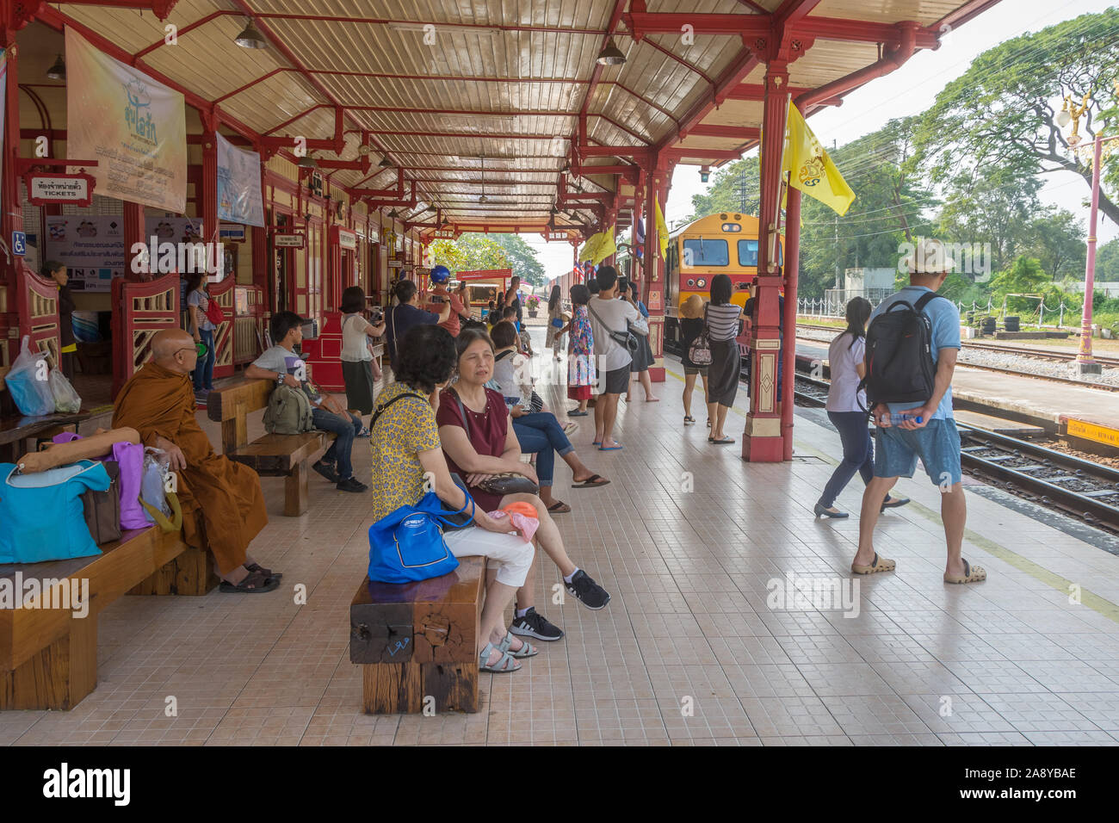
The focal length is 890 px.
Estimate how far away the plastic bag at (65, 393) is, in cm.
586.3
